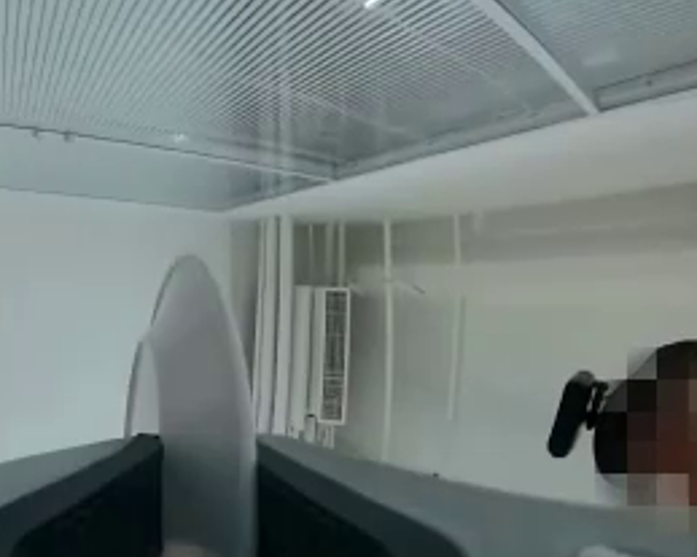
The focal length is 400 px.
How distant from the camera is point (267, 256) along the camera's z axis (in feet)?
9.257

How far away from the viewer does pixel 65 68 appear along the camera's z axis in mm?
689

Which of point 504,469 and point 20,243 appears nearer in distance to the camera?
point 20,243

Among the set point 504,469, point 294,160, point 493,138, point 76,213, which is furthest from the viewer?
point 504,469

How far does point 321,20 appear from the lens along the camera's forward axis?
697mm

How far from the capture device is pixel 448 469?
2530 mm

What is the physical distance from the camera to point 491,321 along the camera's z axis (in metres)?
2.437

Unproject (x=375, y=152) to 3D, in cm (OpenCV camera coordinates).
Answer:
(11.9, -48.7, 158.6)

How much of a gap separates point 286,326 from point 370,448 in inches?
41.17

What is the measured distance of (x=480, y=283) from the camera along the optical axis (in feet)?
8.177

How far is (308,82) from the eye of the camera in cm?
94.9

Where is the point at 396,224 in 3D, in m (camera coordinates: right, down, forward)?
(0.338, -0.364, 2.873)

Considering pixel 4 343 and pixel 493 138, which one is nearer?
pixel 493 138

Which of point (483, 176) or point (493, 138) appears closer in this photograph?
point (493, 138)

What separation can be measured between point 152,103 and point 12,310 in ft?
5.841

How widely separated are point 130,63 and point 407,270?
228.5 cm

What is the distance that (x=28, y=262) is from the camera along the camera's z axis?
1853 mm

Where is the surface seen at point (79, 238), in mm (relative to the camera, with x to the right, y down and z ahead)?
(-1603, -232, 2071)

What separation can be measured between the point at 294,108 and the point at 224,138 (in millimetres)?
319

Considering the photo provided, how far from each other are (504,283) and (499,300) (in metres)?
0.094

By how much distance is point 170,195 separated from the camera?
6.837 ft

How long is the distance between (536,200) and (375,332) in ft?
4.329

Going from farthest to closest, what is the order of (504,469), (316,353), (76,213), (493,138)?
(316,353), (504,469), (76,213), (493,138)
